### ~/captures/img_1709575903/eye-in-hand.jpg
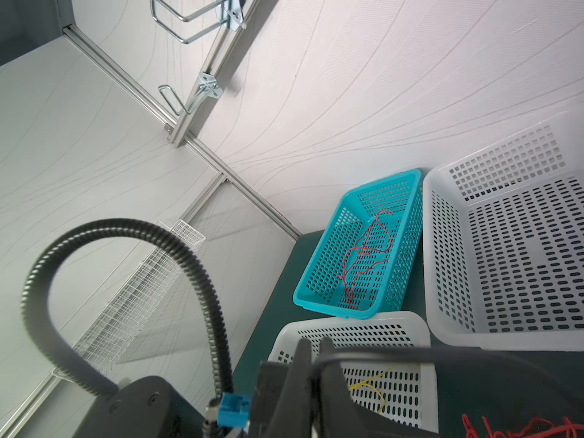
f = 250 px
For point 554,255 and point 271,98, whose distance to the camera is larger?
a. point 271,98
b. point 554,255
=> a
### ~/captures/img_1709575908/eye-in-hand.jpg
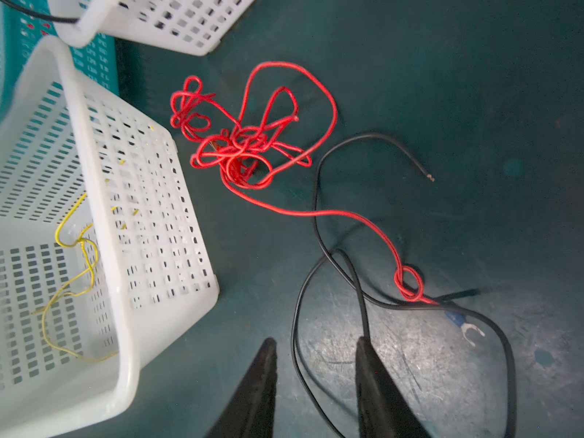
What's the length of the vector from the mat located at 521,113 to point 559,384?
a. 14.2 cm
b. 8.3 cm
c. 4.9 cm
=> a
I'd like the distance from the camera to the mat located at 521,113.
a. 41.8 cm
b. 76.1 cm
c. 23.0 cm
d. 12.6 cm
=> d
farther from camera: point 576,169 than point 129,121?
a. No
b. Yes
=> a
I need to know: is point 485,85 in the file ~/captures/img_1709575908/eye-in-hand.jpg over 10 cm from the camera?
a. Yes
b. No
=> a
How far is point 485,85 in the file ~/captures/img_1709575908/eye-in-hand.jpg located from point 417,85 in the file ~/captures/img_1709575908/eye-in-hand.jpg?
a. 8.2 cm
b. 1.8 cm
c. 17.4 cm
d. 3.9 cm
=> d
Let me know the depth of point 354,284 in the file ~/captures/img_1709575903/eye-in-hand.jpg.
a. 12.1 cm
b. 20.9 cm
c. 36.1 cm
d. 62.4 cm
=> d
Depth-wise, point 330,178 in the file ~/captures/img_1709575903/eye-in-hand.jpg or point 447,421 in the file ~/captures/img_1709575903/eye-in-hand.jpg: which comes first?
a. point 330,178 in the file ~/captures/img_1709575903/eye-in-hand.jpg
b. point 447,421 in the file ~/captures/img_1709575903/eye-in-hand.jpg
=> b
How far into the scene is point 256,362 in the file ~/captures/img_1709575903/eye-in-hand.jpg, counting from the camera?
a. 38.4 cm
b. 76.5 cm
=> b
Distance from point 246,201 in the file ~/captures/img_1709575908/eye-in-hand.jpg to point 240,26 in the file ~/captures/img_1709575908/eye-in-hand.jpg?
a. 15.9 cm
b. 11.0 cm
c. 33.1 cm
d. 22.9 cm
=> a
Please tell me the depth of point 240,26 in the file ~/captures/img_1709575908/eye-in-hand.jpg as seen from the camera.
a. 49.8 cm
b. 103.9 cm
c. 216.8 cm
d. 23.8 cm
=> d
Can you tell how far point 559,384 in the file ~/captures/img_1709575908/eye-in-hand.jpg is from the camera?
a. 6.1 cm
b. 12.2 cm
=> b
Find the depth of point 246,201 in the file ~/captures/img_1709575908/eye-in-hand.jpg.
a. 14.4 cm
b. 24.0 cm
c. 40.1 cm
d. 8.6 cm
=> b
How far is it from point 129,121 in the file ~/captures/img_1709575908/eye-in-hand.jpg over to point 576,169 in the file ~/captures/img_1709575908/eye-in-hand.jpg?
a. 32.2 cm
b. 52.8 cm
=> a
